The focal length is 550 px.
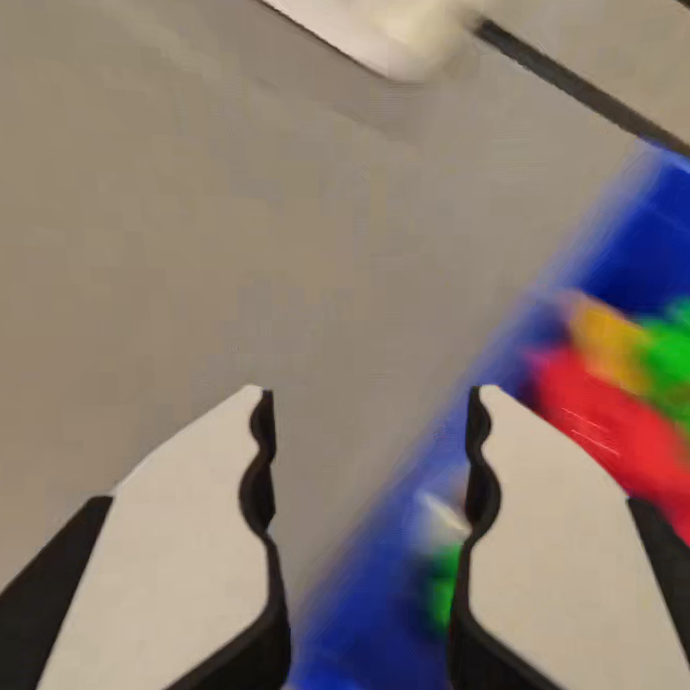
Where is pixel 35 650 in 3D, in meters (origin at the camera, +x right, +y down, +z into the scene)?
(-0.037, 0.038, 0.064)

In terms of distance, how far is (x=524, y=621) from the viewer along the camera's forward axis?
0.065 metres

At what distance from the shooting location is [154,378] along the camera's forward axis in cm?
29.7

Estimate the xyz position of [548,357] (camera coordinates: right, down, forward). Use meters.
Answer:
(0.111, 0.010, 0.296)

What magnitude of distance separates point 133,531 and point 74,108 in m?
0.359

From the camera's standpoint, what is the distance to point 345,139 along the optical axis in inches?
15.49

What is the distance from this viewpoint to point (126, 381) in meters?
0.294

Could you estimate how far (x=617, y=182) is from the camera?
412mm

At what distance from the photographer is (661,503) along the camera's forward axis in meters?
0.273

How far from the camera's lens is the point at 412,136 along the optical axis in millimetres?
404

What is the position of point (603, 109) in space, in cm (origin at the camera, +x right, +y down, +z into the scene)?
(20.0, -17.3, 44.6)

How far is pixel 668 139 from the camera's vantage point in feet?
1.445

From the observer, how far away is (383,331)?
1.078 feet
